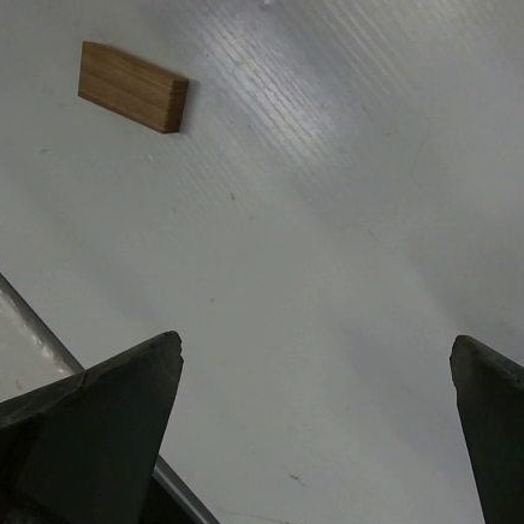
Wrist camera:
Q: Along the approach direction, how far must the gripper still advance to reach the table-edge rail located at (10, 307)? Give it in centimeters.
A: 13.3 centimeters
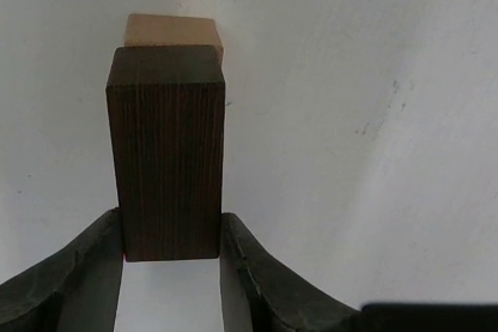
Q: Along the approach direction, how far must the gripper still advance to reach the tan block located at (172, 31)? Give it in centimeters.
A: 4.7 centimeters
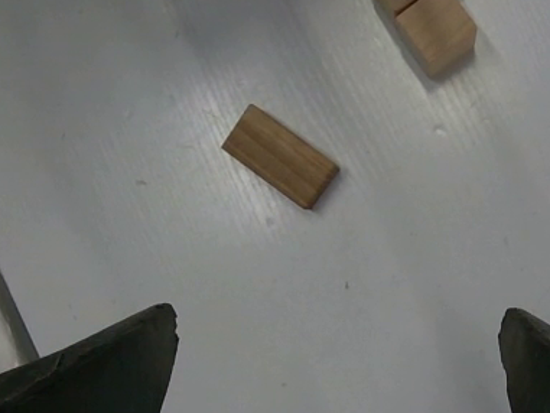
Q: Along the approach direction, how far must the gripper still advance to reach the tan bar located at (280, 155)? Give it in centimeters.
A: 15.5 centimeters
